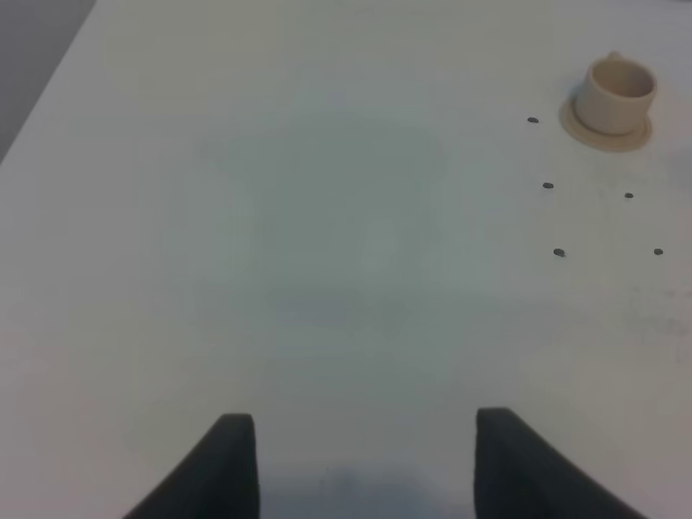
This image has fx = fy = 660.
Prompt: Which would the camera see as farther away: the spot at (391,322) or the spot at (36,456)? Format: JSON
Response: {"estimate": "spot at (391,322)"}

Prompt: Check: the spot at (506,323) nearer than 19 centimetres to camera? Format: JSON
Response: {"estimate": false}

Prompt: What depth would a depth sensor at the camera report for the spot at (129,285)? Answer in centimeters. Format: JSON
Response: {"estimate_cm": 31.7}

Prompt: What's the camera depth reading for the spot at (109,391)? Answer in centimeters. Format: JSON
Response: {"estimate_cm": 28.5}

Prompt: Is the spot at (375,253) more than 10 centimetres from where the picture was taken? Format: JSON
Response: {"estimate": true}

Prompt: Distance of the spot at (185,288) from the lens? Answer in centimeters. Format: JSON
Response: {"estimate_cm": 31.8}

